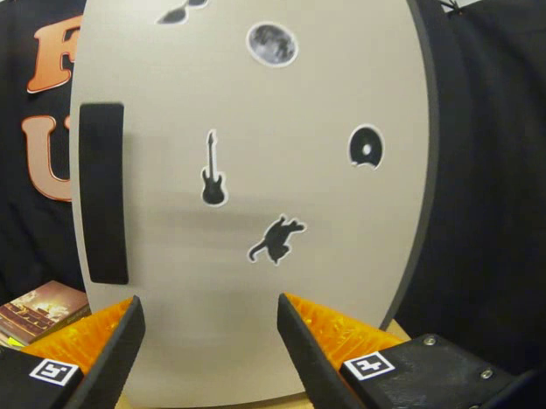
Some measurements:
| extra depth of point 415,304 over point 17,41 | 44.4 cm. |
| measured depth of point 29,214 | 64.6 cm. |
| depth at point 46,195 | 64.1 cm. |
| point 25,126 depth | 58.8 cm. |
| nearest to cam (point 67,288|point 442,162) | Point 67,288. |
| est. distance point 46,195 to point 29,214 | 11.5 cm. |
